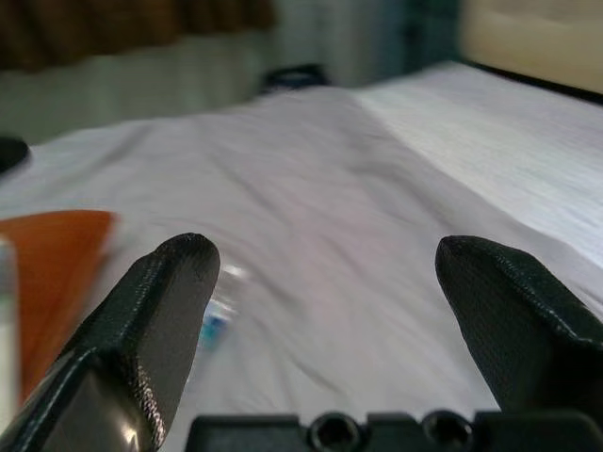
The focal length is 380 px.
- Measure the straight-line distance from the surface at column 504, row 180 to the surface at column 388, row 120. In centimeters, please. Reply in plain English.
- Roughly 34.6 centimeters.
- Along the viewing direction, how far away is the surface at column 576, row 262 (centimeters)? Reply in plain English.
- Depth: 45.9 centimeters.
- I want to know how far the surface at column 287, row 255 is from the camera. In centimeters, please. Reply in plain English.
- Roughly 55.2 centimeters.
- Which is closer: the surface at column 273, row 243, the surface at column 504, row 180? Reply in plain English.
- The surface at column 273, row 243.
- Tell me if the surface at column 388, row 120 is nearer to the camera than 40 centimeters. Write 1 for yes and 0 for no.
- 0
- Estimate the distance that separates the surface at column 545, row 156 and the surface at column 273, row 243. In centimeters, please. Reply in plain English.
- About 54.6 centimeters, straight-line.
